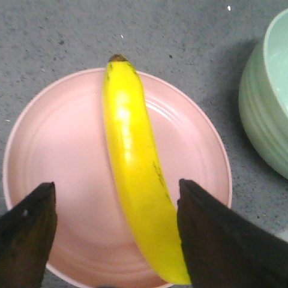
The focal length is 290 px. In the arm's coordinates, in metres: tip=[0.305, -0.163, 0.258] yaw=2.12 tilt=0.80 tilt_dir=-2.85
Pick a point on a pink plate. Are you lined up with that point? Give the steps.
Pink plate: at (50, 162)
Spot straight below the gripper: (68, 237)
Offset right in the picture ≈ -0.020 m
Offset up in the picture ≈ 0.061 m
Picture right, in the arm's axes = (cos(yaw), sin(yaw)) = (cos(2.12), sin(2.12)) = (-0.522, 0.853)
Picture up, in the arm's axes = (-sin(yaw), cos(yaw)) = (-0.853, -0.522)
Move = offset right * picture right + offset up * picture up = -0.020 * (-0.522, 0.853) + 0.061 * (-0.853, -0.522) = (-0.042, -0.049) m
Goal = tip + move = (0.305, -0.163) + (-0.042, -0.049) = (0.263, -0.212) m
Length of the move = sqrt((-0.042)^2 + (-0.049)^2) = 0.065 m
Lined up (within 0.02 m)? 0.065 >= 0.02, so no
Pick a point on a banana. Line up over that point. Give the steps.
Banana: at (134, 174)
Spot straight below the gripper: (68, 237)
Offset right in the picture ≈ 0.038 m
Offset up in the picture ≈ 0.043 m
Picture right, in the arm's axes = (cos(yaw), sin(yaw)) = (cos(2.12), sin(2.12)) = (-0.522, 0.853)
Picture up, in the arm's axes = (-sin(yaw), cos(yaw)) = (-0.853, -0.522)
Move = offset right * picture right + offset up * picture up = 0.038 * (-0.522, 0.853) + 0.043 * (-0.853, -0.522) = (-0.057, 0.010) m
Goal = tip + move = (0.305, -0.163) + (-0.057, 0.010) = (0.248, -0.153) m
Length of the move = sqrt((-0.057)^2 + 0.010^2) = 0.058 m
Lined up to begin with (within 0.02 m)? 0.058 >= 0.02, so no
